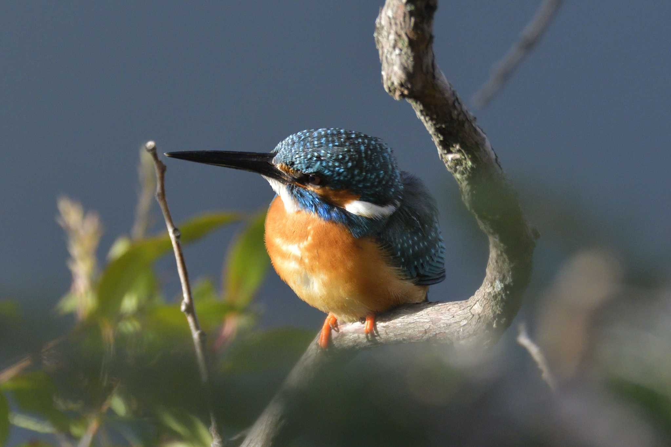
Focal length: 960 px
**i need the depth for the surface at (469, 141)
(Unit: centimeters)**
19.6

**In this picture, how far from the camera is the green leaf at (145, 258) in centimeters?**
30.6

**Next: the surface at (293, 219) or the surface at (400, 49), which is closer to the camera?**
surface at (400, 49)

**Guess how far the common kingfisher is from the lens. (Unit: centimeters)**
31.0

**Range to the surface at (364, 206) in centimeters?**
31.1

